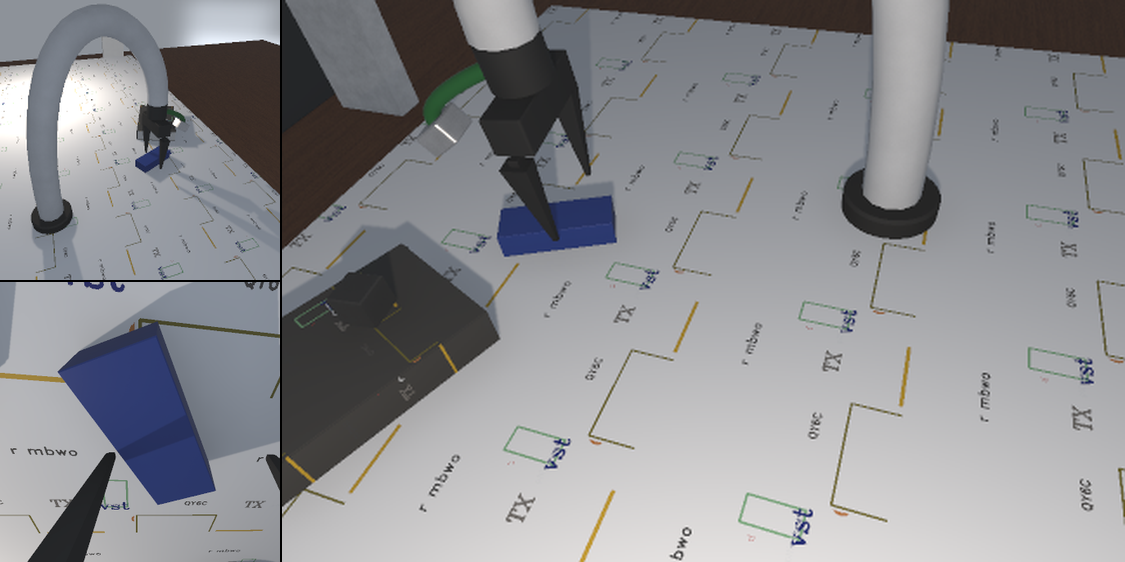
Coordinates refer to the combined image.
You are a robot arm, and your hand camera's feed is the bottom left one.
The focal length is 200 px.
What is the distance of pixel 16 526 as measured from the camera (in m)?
0.22

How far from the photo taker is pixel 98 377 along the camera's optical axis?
3.19 inches

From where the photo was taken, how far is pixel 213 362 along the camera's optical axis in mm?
96

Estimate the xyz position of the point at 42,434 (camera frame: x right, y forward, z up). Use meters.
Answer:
(-0.059, 0.140, -0.007)

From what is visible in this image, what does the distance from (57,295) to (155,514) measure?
0.19 metres

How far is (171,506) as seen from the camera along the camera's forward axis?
188mm

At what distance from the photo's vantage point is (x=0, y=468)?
0.16 m

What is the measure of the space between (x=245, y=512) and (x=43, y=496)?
188 mm

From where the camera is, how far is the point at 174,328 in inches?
3.46

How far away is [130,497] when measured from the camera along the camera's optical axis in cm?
18.1

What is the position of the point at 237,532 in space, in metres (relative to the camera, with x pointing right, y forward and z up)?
(0.112, 0.216, -0.125)

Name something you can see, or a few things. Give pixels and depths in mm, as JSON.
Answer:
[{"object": "block", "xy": [142, 411], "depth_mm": 90}]

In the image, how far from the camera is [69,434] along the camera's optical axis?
0.452 feet
